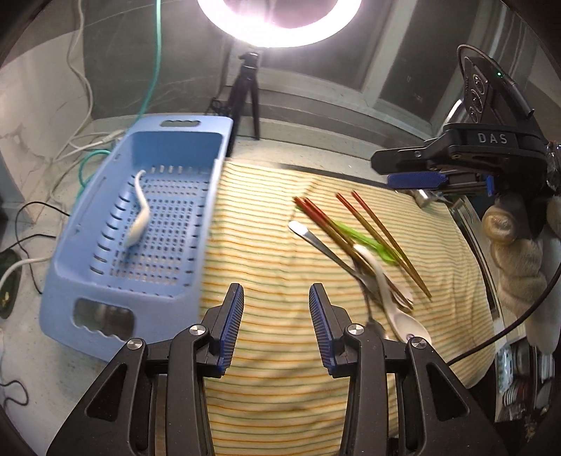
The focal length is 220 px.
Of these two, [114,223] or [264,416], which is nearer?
[264,416]

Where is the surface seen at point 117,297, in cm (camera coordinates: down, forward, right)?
(5.6, 14.3, -13.7)

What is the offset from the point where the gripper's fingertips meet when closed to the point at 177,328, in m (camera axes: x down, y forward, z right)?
(0.040, 0.015, -0.078)

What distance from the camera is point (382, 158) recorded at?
5.58 inches

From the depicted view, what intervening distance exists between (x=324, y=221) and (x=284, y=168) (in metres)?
0.174

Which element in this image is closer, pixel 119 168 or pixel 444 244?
pixel 119 168

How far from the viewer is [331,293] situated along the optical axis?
24.4 centimetres

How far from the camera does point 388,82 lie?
478 mm

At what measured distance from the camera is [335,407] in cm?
16.2

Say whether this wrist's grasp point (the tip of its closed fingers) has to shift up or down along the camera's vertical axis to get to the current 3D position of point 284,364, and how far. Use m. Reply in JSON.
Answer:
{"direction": "down", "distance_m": 0.093}

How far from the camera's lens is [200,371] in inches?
2.54

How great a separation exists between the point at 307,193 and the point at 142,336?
0.964 ft

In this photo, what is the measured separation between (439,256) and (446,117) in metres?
0.633

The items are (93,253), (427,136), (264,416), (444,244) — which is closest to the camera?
(264,416)

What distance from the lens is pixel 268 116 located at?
17.49 inches

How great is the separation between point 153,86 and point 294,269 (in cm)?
38.8

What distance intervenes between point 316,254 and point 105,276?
11.13 inches

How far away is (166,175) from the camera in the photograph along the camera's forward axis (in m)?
0.334

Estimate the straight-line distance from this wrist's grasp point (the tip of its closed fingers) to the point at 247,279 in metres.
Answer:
0.106

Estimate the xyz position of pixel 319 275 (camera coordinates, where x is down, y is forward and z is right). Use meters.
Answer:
(0.052, 0.255, 0.051)

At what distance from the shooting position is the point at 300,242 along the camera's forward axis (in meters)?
0.279

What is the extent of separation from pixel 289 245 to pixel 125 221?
9.54 inches

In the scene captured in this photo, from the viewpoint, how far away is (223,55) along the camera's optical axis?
1.053ft

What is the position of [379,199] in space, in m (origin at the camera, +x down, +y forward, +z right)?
(-0.064, 0.373, 0.195)

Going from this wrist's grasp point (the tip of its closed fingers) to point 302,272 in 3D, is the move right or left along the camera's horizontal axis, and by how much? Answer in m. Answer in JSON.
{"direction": "right", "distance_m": 0.031}

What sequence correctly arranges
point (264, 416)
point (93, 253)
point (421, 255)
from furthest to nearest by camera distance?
point (421, 255) > point (93, 253) > point (264, 416)

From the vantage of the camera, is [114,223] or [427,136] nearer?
[114,223]
